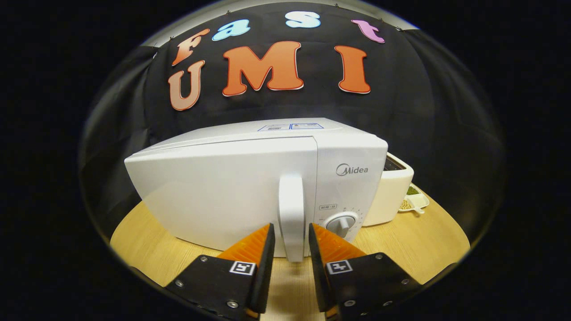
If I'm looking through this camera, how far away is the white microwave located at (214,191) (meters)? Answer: 0.142 meters
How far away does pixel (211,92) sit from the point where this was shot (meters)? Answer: 0.518 meters
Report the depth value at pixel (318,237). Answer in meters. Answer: 0.109 meters
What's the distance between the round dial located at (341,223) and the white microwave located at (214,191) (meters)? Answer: 0.149 meters
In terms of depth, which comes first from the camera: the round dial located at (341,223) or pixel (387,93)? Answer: the round dial located at (341,223)
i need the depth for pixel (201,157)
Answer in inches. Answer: 4.9 inches
